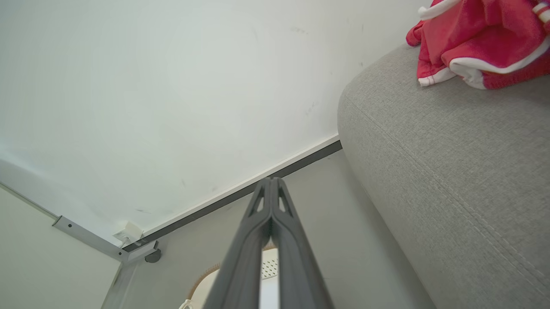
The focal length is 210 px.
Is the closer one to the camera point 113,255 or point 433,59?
point 433,59

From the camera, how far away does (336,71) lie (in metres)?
0.624

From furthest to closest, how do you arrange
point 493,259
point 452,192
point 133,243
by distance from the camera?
point 133,243 → point 452,192 → point 493,259

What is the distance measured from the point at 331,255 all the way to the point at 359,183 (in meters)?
0.238

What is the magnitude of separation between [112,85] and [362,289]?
860 millimetres

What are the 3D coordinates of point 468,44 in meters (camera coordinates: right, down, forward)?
(0.183, -0.118, 0.185)

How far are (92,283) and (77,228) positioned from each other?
8.33 inches

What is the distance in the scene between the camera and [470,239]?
0.549 ft

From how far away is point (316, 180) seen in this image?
0.753 meters

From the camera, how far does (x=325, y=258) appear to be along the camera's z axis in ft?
1.779

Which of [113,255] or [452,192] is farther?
[113,255]

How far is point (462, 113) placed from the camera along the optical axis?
208 mm

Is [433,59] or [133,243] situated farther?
[133,243]

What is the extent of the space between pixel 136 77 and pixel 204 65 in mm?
204

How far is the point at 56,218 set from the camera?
2.382 feet

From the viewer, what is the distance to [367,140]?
320 millimetres

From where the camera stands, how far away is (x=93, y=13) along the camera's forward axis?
498mm

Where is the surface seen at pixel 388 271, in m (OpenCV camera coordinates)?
(0.249, 0.220, 0.450)

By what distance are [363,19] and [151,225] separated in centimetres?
113.7

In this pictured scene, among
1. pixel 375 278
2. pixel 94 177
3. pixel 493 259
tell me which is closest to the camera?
pixel 493 259

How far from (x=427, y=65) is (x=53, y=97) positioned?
3.114 ft

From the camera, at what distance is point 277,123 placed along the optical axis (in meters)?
0.713

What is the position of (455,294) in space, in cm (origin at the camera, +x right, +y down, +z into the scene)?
(17.0, 11.7, 18.6)
